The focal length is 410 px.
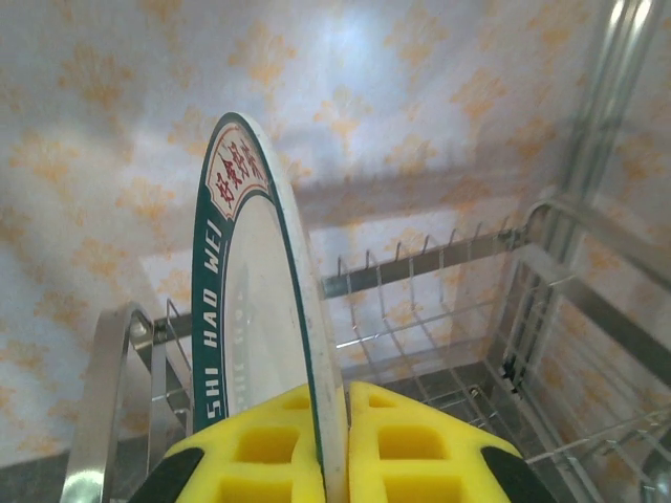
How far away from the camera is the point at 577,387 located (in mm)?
594

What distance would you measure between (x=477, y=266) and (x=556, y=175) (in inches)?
6.13

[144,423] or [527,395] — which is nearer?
[144,423]

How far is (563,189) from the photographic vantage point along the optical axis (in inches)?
19.47

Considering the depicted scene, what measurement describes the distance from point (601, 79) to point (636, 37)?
1.68 inches

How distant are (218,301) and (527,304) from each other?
0.561 meters

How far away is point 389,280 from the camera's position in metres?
0.402

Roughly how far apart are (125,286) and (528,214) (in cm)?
45.4

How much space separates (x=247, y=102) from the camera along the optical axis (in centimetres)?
38.4

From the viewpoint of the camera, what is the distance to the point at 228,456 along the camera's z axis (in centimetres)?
6.2

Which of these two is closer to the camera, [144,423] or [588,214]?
[588,214]

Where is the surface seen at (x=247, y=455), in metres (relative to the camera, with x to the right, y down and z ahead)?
(-0.015, 0.035, 0.068)

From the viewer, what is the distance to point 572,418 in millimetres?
610

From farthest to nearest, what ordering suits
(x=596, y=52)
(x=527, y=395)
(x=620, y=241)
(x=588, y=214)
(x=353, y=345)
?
(x=527, y=395) > (x=353, y=345) > (x=596, y=52) > (x=588, y=214) > (x=620, y=241)

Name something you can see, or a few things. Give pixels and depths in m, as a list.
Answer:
- plate (257, 304): 0.168 m

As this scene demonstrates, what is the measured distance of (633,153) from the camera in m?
0.427

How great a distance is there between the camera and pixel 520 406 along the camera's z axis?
2.103 ft

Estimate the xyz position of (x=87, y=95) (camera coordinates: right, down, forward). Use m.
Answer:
(-0.220, -0.133, 0.354)
